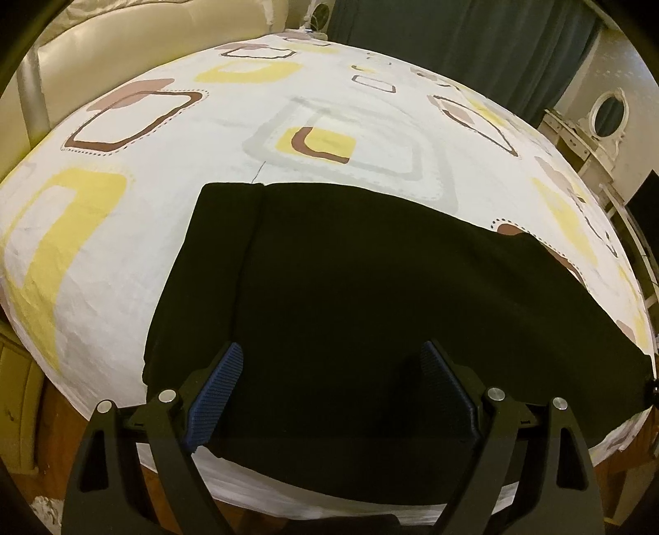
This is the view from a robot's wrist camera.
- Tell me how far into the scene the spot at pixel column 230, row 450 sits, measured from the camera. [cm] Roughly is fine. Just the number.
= 9
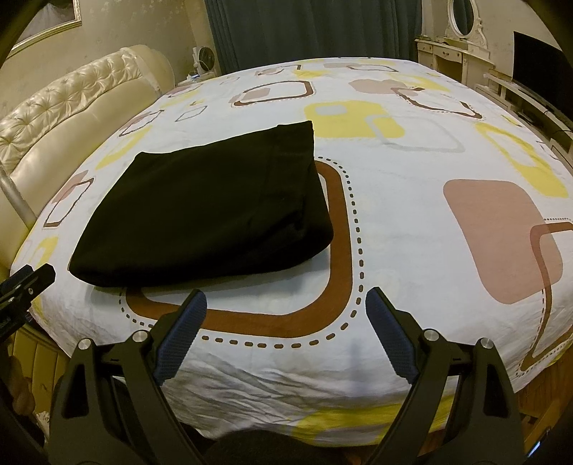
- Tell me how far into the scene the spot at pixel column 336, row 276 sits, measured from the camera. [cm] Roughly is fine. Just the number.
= 17
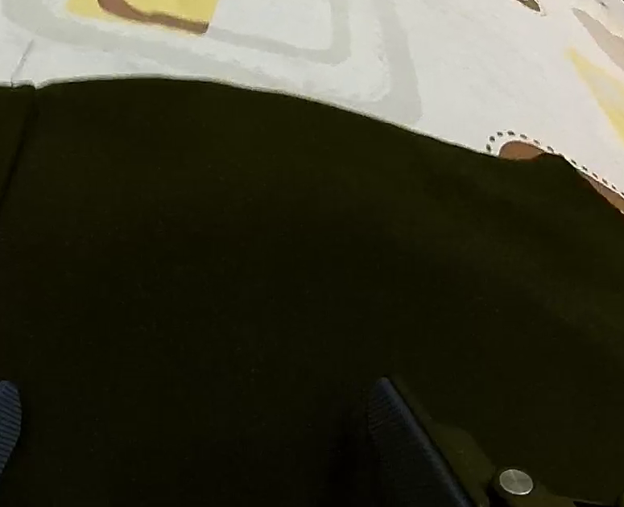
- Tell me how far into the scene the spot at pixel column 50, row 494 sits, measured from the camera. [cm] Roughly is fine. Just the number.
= 10
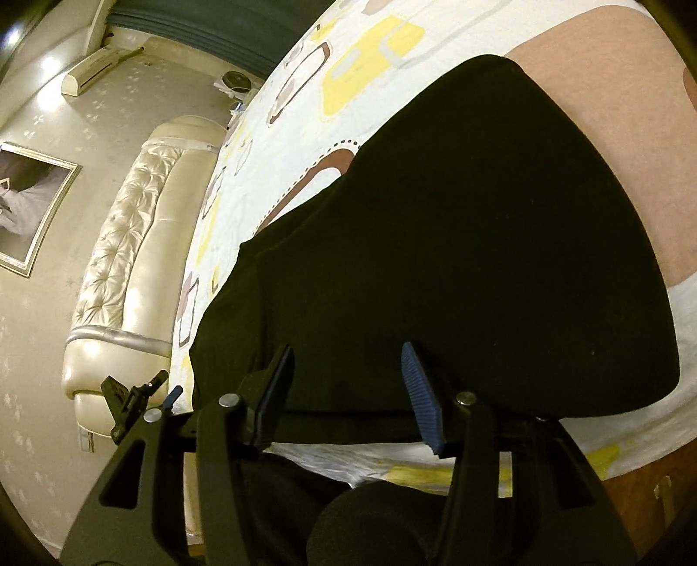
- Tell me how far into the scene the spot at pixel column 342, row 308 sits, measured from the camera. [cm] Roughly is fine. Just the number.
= 16
